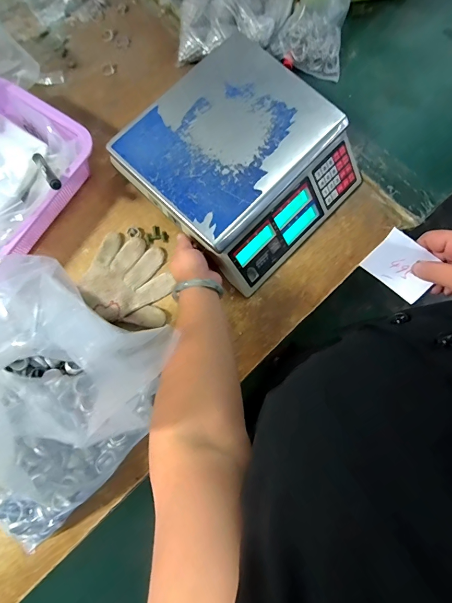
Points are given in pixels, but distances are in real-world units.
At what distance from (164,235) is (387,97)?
45.8 centimetres

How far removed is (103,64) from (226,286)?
0.471 metres

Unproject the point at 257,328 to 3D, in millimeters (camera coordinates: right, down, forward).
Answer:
(49, 43, 534)

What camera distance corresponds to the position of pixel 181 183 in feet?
1.557

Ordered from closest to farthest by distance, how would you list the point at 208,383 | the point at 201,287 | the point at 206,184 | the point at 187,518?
the point at 187,518, the point at 208,383, the point at 201,287, the point at 206,184

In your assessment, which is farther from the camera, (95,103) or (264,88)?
(95,103)

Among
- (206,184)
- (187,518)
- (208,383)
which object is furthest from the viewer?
(206,184)

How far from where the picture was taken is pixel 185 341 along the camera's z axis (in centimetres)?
35.3

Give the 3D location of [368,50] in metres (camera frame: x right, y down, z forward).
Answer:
(0.256, -0.451, 0.614)

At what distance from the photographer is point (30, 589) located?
1.493ft

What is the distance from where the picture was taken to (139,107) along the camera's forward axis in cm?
60.9

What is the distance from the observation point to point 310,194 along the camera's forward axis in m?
0.526

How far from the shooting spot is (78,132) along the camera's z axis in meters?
0.516

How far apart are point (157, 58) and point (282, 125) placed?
310 millimetres

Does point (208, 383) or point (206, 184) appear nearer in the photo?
point (208, 383)

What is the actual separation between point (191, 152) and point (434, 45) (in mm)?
522

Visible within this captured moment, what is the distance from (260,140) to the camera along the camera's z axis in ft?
1.592

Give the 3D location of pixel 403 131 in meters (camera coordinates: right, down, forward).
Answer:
(0.304, -0.290, 0.586)

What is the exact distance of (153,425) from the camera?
0.995 feet

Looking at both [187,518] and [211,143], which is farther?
[211,143]

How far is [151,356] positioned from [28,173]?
0.408m

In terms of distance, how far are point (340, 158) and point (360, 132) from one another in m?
0.100

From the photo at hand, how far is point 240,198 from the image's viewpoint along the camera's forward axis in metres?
0.471
